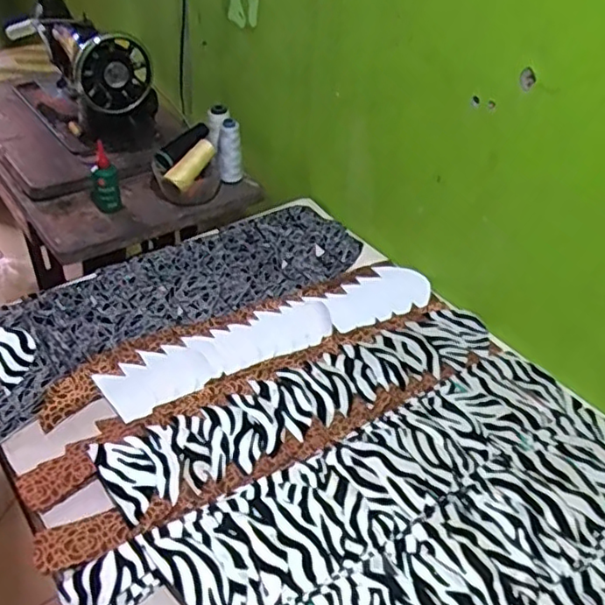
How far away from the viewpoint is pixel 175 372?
2.544ft

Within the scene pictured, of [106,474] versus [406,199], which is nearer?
[106,474]

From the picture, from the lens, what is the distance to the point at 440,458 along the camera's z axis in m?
0.691

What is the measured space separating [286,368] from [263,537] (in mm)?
236

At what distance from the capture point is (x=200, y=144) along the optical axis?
3.666 feet

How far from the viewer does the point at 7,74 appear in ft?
5.116

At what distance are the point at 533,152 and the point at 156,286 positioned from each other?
1.759 feet

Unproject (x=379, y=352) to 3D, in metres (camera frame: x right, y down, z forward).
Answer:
(0.102, 0.066, 0.822)

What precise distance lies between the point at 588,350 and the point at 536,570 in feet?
0.942

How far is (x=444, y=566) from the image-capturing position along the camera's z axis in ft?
1.948

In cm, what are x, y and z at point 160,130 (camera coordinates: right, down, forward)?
(-29.7, -35.9, 129.1)

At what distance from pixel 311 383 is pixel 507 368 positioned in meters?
0.260

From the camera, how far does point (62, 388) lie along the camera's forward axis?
2.447ft

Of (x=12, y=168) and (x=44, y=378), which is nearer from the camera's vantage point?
(x=44, y=378)

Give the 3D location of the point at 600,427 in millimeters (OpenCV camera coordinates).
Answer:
(353, 148, 738)

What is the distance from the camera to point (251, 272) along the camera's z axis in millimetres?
942

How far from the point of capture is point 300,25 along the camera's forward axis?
1020 mm

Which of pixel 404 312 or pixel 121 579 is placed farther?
pixel 404 312

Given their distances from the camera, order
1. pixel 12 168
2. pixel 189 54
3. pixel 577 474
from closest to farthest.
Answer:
pixel 577 474 → pixel 12 168 → pixel 189 54

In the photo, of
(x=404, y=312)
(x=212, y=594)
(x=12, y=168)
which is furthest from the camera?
(x=12, y=168)

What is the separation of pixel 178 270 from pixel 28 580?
88.7 centimetres

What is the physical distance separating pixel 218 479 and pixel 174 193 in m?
0.615

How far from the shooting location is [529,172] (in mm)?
742
